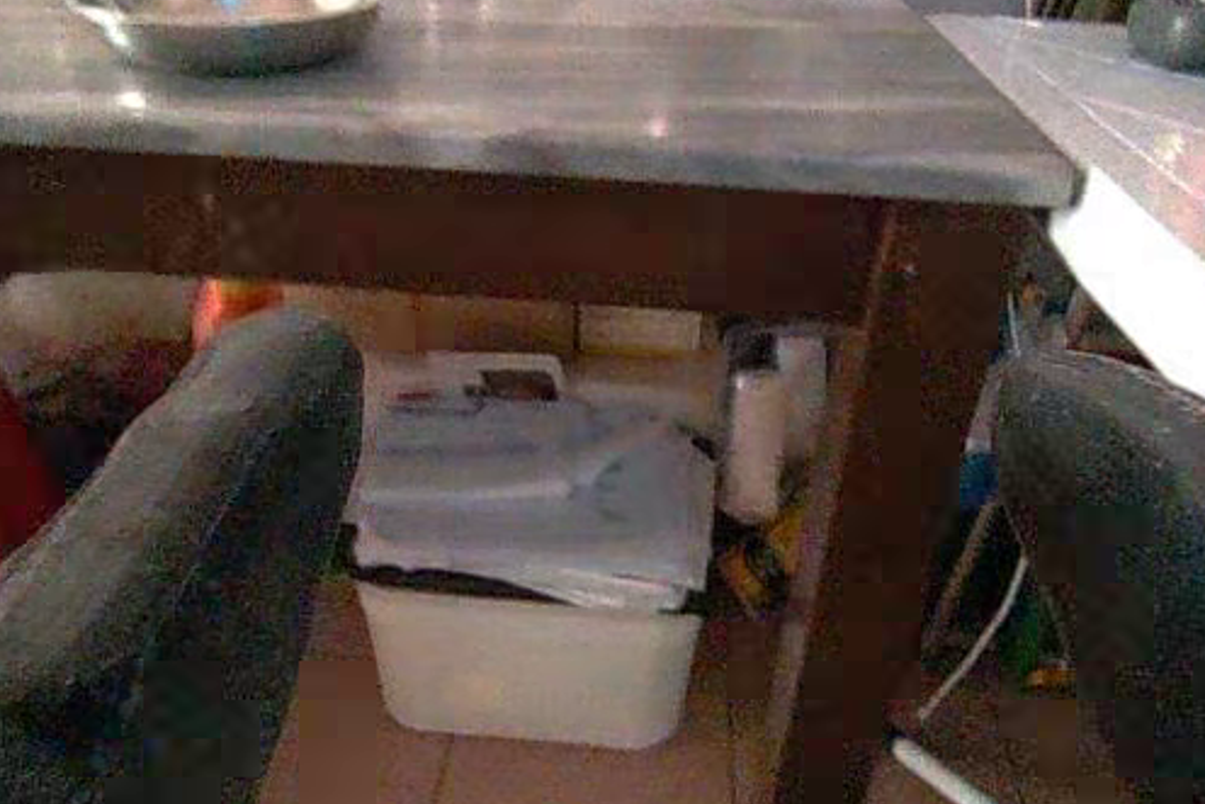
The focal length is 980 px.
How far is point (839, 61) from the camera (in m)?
0.534
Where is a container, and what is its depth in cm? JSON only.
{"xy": [521, 669], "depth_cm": 93.2}
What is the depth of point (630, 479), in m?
0.913
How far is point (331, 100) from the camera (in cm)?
43.7
